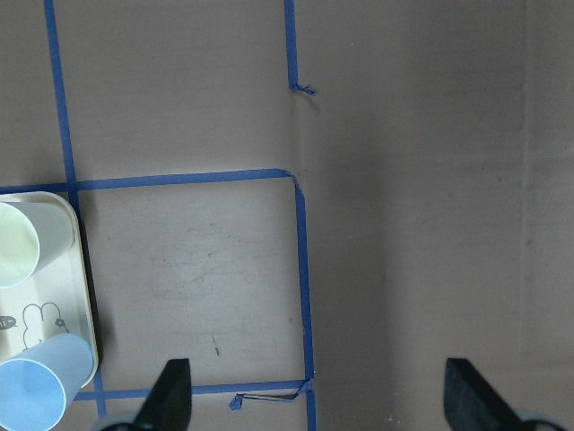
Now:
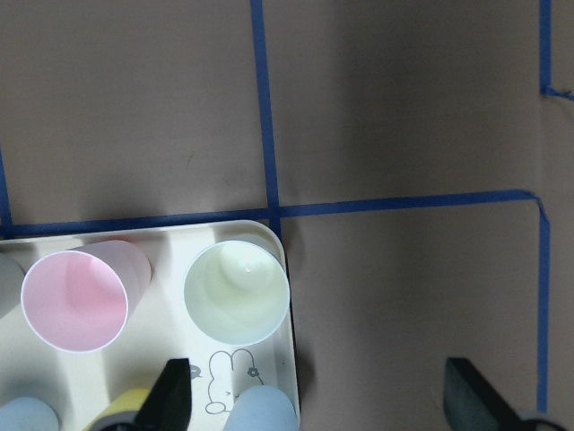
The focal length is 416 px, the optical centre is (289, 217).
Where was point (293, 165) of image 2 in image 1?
[86, 146]
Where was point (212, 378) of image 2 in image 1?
[26, 327]
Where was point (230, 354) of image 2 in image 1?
[40, 307]
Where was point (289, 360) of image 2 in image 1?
[87, 312]
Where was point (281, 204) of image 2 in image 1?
[77, 179]
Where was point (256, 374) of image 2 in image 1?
[63, 324]
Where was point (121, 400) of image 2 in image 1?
out of view
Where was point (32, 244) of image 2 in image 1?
out of view
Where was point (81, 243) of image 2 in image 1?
out of view
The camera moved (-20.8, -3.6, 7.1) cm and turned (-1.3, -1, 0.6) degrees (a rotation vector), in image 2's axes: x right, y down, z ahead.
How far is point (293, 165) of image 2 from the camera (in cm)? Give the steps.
Match in image 1: (86, 146)
Lens distortion: small
Without the rotation = (86, 146) rotated by (1.3, 1, -0.6) degrees = (93, 139)
Shift in x = 93 - 293 = -200 px
Pixels from centre = 93 - 289 = -196 px
Depth = (focal length · move right - pixels from centre · move ahead) / shift = (416 · (-20.8) - (-196) · 7.1) / (-200) = (-8652.8 - (-1391.6)) / (-200) = -7261.2 / (-200) = 36.3 cm
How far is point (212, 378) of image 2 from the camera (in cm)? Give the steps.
Match in image 1: (26, 327)
Lens distortion: small
Without the rotation = (26, 327) rotated by (1.3, 1, -0.6) degrees = (39, 318)
Shift in x = 39 - 212 = -173 px
Pixels from centre = 39 - 289 = -250 px
Depth = (focal length · move right - pixels from centre · move ahead) / shift = (416 · (-20.8) - (-250) · 7.1) / (-173) = (-8652.8 - (-1775)) / (-173) = -6877.8 / (-173) = 39.8 cm
